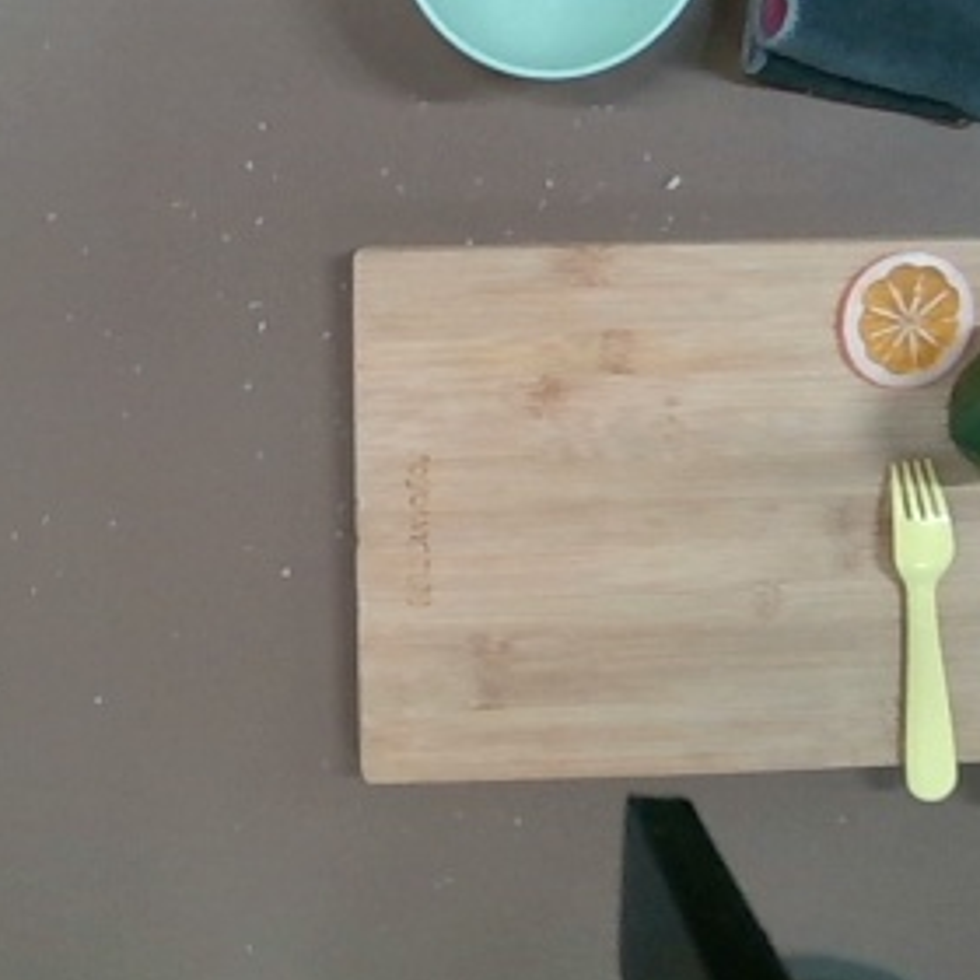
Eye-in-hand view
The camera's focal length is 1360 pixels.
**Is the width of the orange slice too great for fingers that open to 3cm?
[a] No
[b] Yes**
[b]

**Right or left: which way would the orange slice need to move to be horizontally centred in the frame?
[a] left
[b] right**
[a]

